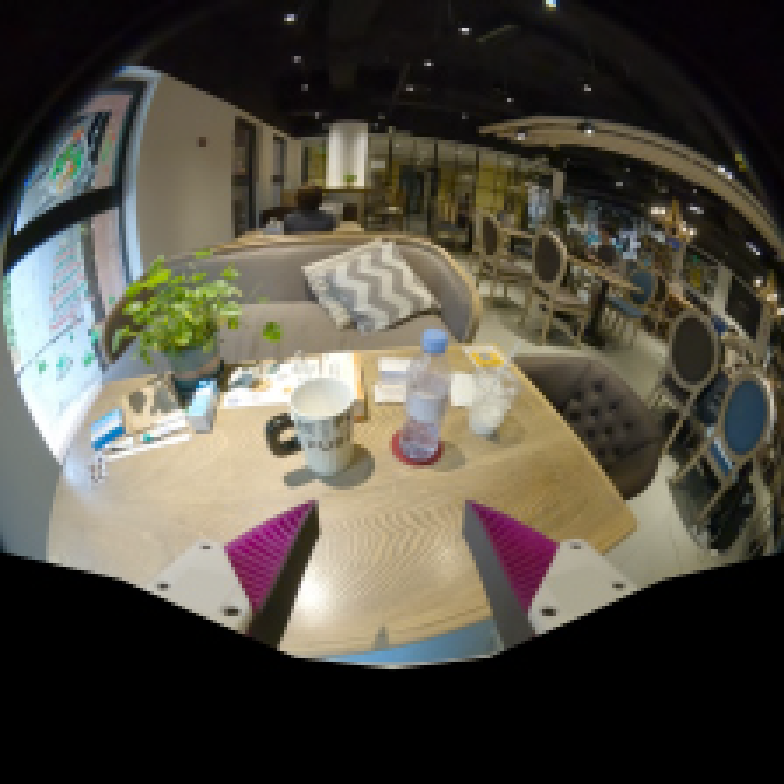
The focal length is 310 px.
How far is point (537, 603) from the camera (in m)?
0.06
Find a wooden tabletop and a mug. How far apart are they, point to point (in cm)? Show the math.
Wooden tabletop: at (211, 526), depth ≈ 35.2 cm
Mug: at (316, 425), depth ≈ 37.8 cm
Difference across the image ≈ 22.7 cm
Depth difference = 37.8 - 35.2 = 2.6 cm
Straight-line distance = √(difference across the image² + depth difference²) = √(22.7² + 2.6²) = 22.8 cm
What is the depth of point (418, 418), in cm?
43.2
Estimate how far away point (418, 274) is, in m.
1.45
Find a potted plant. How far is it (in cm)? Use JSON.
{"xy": [176, 323], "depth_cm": 45.9}
